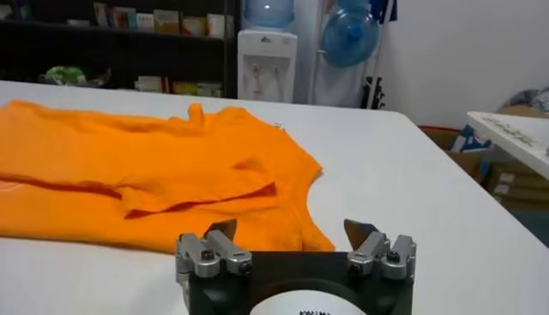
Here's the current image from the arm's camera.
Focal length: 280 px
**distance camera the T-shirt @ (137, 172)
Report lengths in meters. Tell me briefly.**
Somewhere near 0.349 metres.

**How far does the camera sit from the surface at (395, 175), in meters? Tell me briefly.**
The surface at (395, 175) sits about 0.386 metres away.

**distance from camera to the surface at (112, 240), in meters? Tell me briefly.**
It's 0.245 metres away.

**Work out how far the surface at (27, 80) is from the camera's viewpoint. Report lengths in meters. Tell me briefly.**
Maybe 1.760 metres.

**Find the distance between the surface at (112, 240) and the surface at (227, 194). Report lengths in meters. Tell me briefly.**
0.118 metres

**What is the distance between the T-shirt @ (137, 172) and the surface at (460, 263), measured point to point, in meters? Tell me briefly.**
Around 0.361 metres, point to point.

